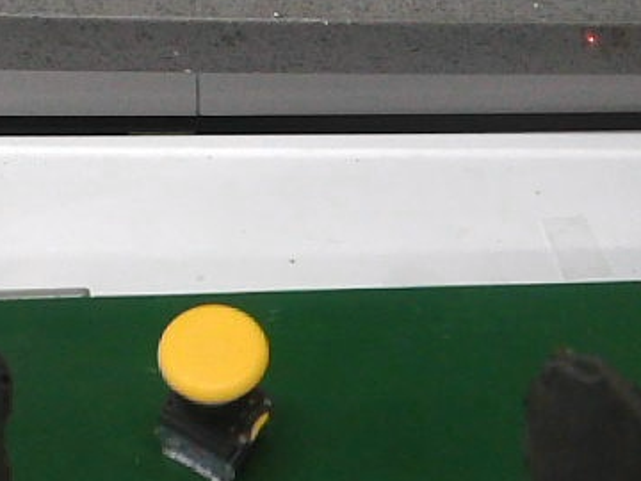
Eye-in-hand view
narrower than 8 cm, the yellow button at column 212, row 346? Return JSON.
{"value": true}
